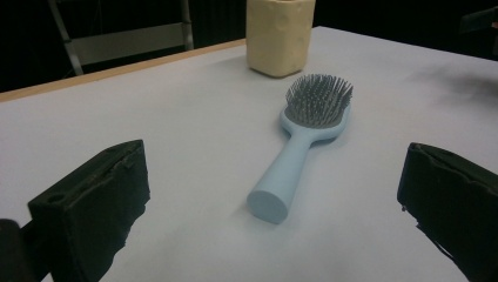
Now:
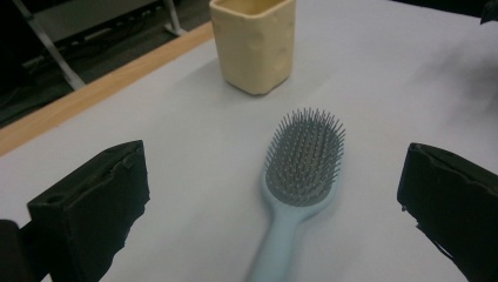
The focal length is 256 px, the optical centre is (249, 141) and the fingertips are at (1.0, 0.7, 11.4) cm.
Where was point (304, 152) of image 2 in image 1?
[319, 96]
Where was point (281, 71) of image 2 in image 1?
[297, 59]
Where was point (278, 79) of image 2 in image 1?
[295, 66]
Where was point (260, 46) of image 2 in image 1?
[284, 27]
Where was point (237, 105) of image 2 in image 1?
[258, 82]
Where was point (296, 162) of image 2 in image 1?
[311, 101]
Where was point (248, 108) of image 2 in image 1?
[267, 84]
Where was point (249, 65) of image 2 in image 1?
[273, 45]
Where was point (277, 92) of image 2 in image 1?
[293, 77]
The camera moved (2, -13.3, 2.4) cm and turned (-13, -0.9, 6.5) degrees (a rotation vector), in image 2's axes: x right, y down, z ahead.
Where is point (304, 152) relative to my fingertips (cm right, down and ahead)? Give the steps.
Match in image 1: (319, 96)
Lens distortion: small
Corrected for the turn = (319, 96) rotated by (13, 0.9, -6.5) degrees = (319, 23)
Parallax in y = 23 - 152 = -129 px
Pixels from centre = 23 - 141 = -118 px
Depth = (focal length · move down - pixels from centre · move ahead) / parallax = (256 · (-13.3) - (-118) · 2.4) / (-129) = (-3404.8 - (-283.2)) / (-129) = -3121.6 / (-129) = 24.2 cm
Right of the camera = (x - centre x) · depth / focal length = (304 - 249) · 24.2 / 256 = 5.2 cm
Down from the camera = (y - centre y) · depth / focal length = (152 - 141) · 24.2 / 256 = 1.0 cm
Offset = (right, down, depth) - fingertips = (5.2, 1.0, 24.2) - (1.0, 0.7, 11.4) = (4.2, 0.3, 12.8) cm
If I closed now, would that point be between the fingertips? no
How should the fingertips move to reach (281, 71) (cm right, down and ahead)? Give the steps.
Match in image 1: (297, 59)
Lens distortion: small
Corrected for the turn = (297, 59) rotated by (13, 0.9, -6.5) degrees = (293, -18)
Parallax in y = -18 - 71 = -89 px
Pixels from centre = -18 - 141 = -159 px
Depth = (focal length · move down - pixels from centre · move ahead) / parallax = (256 · (-13.3) - (-159) · 2.4) / (-89) = (-3404.8 - (-381.6)) / (-89) = -3023.2 / (-89) = 34.0 cm
Right of the camera = (x - centre x) · depth / focal length = (281 - 249) · 34.0 / 256 = 4.2 cm
Down from the camera = (y - centre y) · depth / focal length = (71 - 141) · 34.0 / 256 = -9.3 cm
Offset = (right, down, depth) - fingertips = (4.2, -9.3, 34.0) - (1.0, 0.7, 11.4) = (3.2, -10.0, 22.6) cm
If I closed now, would that point be between the fingertips? no
